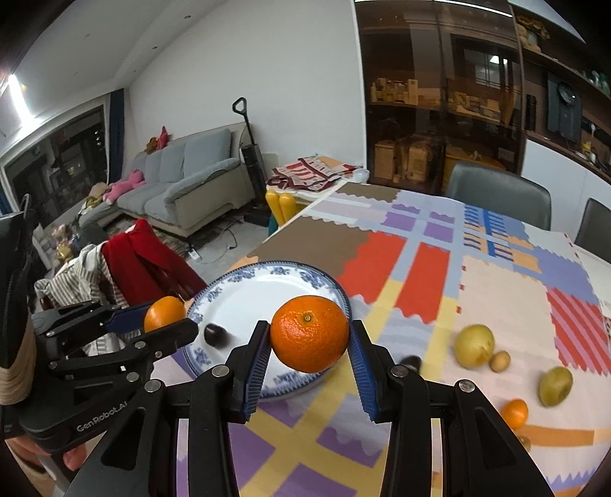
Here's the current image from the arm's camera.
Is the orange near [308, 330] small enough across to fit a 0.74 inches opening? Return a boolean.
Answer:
false
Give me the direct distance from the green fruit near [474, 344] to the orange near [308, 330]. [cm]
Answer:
From the green fruit near [474, 344] to the orange near [308, 330] it is 19.3 centimeters.
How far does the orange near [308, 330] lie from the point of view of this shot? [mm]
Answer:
The camera is separated from the orange near [308, 330] by 102 millimeters.
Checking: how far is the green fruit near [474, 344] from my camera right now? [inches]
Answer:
The range from the camera to the green fruit near [474, 344] is 7.3 inches.
